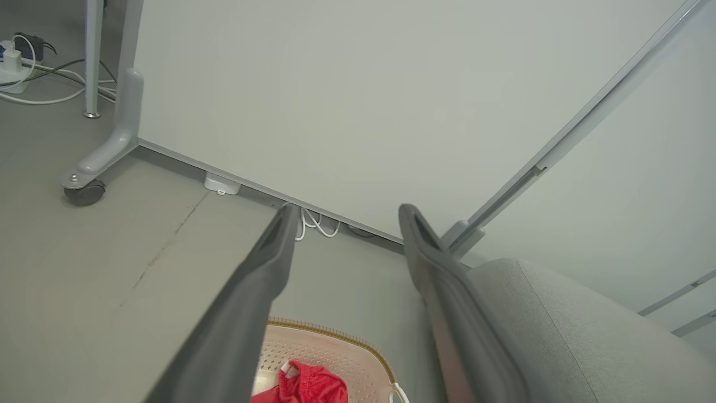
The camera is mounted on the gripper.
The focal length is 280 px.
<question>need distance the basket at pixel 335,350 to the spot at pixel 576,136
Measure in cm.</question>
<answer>About 78.8 cm.</answer>
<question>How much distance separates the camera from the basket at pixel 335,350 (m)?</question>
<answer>Depth: 0.471 m.</answer>
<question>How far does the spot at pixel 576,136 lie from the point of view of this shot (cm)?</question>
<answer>Maybe 71.2 cm.</answer>
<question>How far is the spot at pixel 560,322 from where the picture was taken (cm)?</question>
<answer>Around 48.3 cm.</answer>
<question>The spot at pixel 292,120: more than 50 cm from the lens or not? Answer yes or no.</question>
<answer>Yes.</answer>
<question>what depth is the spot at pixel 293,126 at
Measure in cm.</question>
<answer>The spot at pixel 293,126 sits about 65.9 cm away.</answer>
